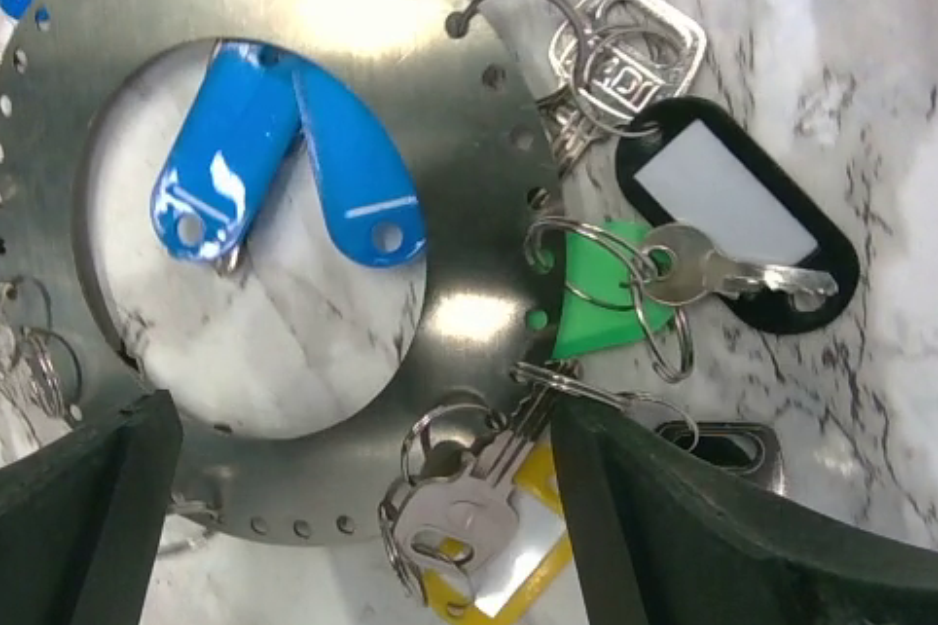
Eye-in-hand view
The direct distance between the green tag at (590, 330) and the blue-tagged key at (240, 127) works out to 80 millimetres.
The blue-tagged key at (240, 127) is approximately 22 millimetres in width.
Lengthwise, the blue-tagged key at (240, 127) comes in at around 46 millimetres.
